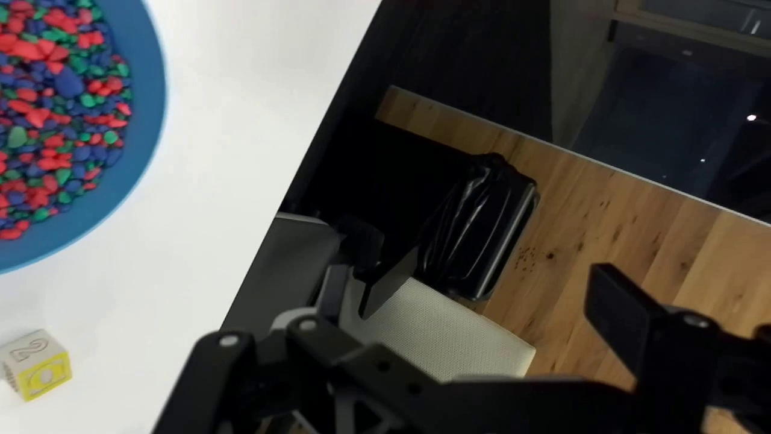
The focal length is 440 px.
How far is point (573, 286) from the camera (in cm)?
169.7
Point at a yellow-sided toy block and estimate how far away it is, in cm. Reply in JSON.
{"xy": [44, 371], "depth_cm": 31.4}
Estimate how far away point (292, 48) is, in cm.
42.5
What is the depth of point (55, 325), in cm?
33.6
